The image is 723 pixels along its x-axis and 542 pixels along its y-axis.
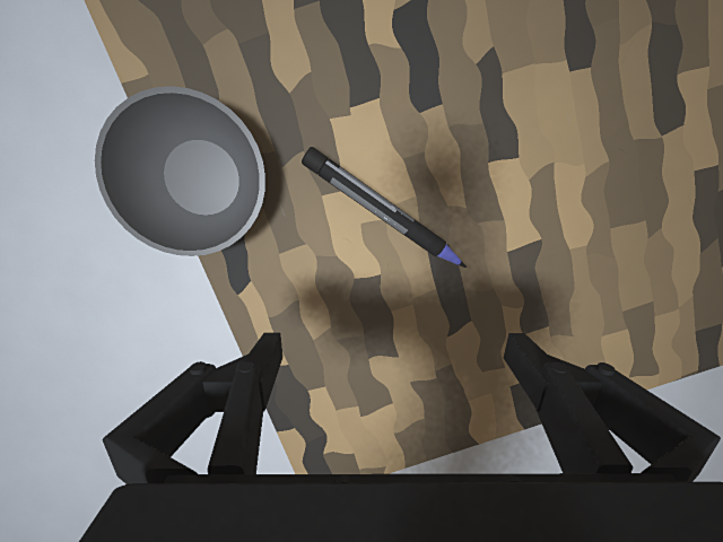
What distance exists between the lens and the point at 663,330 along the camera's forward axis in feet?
0.831

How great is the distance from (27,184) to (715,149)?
0.445 m

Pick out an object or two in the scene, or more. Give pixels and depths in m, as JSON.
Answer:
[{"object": "bowl", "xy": [180, 171], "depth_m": 0.198}, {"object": "marker", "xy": [377, 204], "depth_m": 0.203}]

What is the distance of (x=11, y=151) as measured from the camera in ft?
0.639

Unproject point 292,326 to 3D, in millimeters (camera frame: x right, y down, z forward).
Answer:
(-48, 39, 230)

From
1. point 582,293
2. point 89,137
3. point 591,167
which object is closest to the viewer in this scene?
point 89,137

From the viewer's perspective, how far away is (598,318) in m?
0.247

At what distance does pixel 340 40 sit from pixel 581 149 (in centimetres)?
16.8

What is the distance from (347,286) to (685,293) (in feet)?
0.832

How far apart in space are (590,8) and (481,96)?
0.263ft

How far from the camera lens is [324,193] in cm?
21.1

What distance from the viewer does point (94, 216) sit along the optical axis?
0.677 feet

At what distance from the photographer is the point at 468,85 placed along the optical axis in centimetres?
20.3

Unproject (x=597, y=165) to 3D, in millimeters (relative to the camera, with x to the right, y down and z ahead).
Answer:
(158, -71, 220)

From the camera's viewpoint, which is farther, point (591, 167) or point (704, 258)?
point (704, 258)

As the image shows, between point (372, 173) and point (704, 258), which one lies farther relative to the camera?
point (704, 258)

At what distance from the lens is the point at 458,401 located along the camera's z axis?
0.833 feet

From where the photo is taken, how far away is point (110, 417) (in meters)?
0.238
